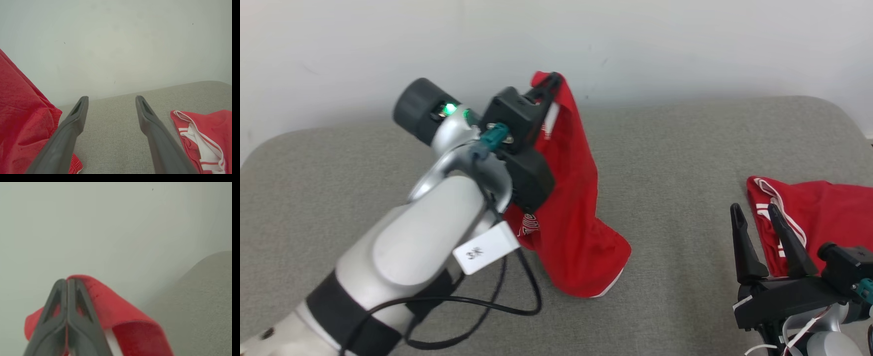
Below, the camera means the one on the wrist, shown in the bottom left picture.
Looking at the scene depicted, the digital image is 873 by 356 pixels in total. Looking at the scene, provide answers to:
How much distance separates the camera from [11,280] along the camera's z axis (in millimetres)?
458

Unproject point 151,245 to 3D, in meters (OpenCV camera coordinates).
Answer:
(0.095, -0.068, 0.715)

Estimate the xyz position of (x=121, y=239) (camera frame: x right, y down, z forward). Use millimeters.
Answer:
(10, -77, 637)

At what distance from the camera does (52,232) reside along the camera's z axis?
1.657 feet

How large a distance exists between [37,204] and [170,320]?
1.167ft

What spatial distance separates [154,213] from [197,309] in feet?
1.016

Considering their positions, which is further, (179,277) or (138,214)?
(179,277)

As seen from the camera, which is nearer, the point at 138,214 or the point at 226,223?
the point at 138,214

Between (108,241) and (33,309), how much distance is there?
0.250 meters

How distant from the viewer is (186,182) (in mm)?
781

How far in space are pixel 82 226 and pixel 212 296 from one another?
0.311 meters

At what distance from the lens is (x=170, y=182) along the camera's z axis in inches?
28.93

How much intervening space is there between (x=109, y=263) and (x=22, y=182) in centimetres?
29.1

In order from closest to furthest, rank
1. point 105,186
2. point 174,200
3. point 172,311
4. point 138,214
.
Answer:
point 172,311, point 105,186, point 138,214, point 174,200

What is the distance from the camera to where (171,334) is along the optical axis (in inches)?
18.44

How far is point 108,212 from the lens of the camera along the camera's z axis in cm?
59.8

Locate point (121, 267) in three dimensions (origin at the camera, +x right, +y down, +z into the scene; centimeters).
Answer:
(0.9, -0.4, 65.0)

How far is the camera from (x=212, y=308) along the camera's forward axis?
501 mm

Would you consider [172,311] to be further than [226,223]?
No

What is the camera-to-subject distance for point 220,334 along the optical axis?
43.6 centimetres

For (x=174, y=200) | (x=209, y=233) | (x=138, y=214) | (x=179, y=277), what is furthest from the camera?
(x=209, y=233)

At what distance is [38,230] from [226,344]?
392 mm

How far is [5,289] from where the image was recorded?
451mm
